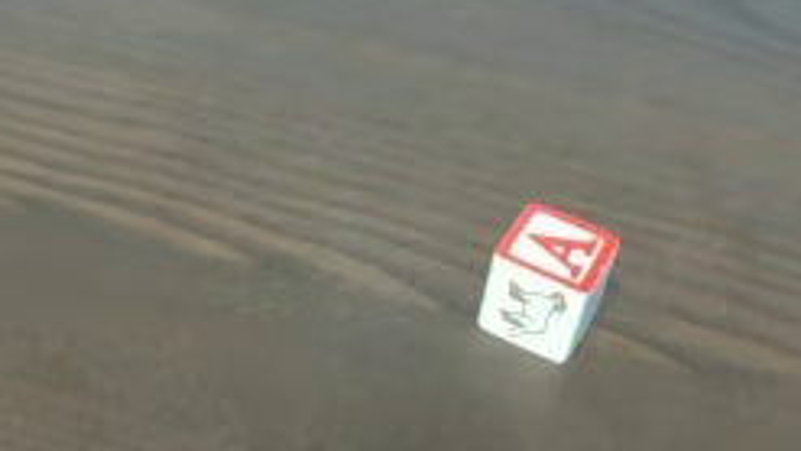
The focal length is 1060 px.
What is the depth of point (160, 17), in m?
0.43
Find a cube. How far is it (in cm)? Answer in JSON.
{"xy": [549, 270], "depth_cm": 30.5}
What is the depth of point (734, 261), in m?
0.37
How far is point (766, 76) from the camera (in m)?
0.46
